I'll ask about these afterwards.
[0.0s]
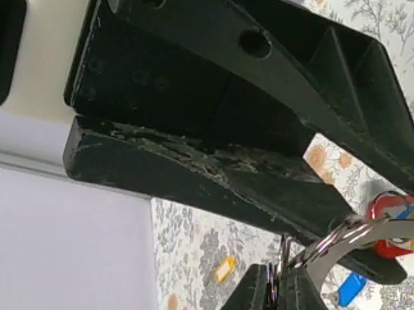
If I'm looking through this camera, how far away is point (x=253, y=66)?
Close to 15.5 cm.
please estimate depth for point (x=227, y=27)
Depth: 15.2 cm.
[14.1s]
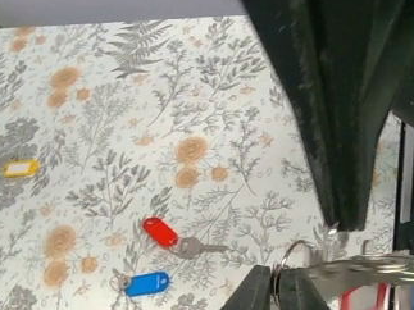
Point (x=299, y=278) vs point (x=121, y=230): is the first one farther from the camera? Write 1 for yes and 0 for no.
0
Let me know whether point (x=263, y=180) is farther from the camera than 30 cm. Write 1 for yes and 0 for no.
1
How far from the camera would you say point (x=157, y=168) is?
Estimated at 61.0 cm.
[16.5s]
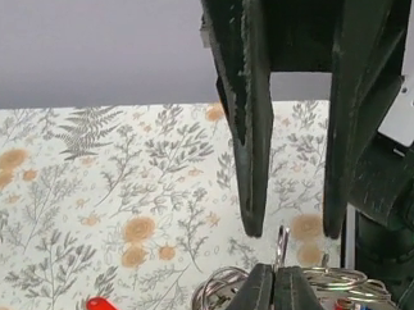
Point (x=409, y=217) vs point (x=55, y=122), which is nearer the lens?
Point (x=409, y=217), I think.
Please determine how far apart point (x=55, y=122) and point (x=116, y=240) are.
It's about 28.5 cm.
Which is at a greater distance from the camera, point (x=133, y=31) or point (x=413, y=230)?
It's point (x=133, y=31).
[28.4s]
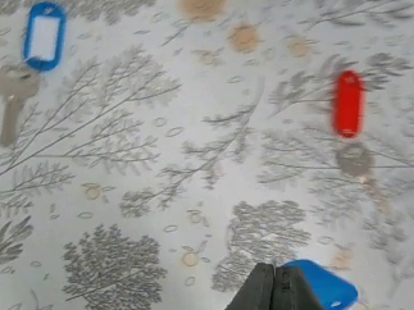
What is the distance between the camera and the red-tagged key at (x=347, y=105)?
Roughly 33.8 cm from the viewpoint.
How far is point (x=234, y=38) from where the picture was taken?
The depth is 35.6 cm.
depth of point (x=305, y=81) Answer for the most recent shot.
About 34.9 cm from the camera.
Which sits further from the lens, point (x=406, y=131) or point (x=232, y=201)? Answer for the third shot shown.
The more distant is point (x=232, y=201).
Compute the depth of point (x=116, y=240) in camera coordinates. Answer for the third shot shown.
60.9 cm, roughly.
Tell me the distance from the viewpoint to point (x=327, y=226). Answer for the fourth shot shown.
It's about 31.9 cm away.
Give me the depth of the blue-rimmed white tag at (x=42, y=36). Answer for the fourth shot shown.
Estimated at 34.6 cm.
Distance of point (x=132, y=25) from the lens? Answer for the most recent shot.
I'd say 35.5 cm.
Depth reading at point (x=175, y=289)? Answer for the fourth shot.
Maybe 30.4 cm.
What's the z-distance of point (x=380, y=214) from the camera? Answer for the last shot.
Roughly 32.3 cm from the viewpoint.
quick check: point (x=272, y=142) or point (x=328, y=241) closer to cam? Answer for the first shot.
Point (x=328, y=241), I think.
